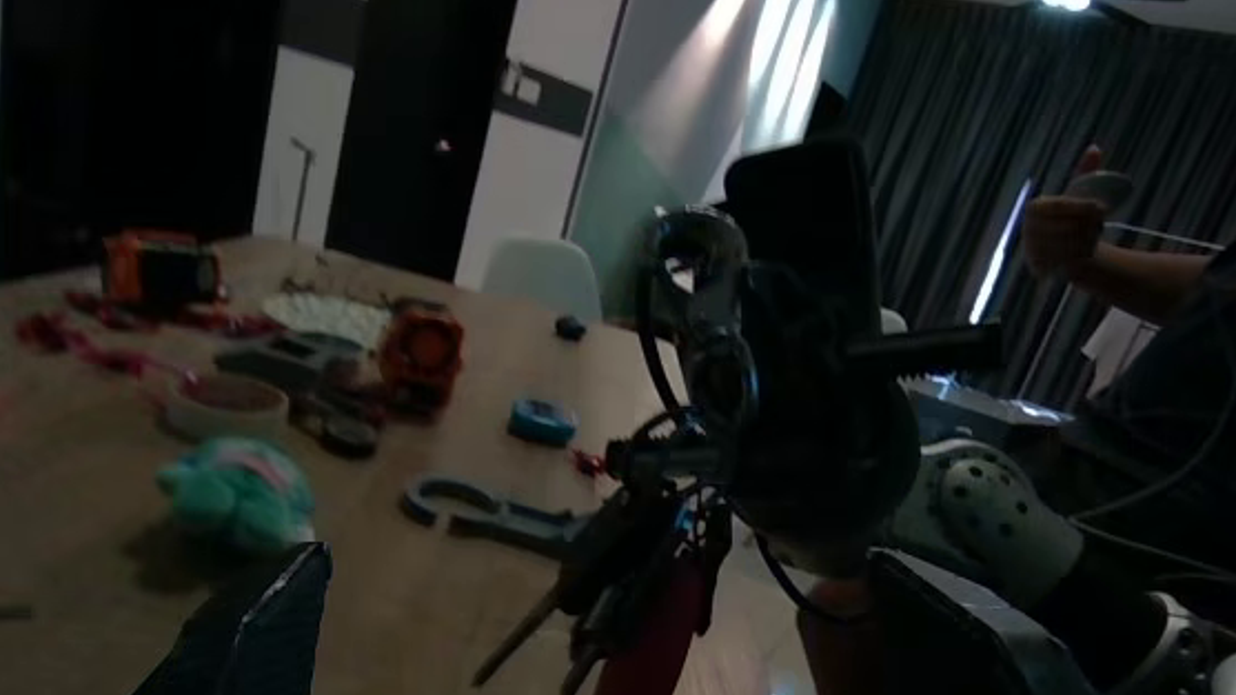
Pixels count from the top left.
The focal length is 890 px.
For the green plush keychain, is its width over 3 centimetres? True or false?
True
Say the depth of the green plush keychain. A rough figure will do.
It's roughly 44 centimetres from the lens.
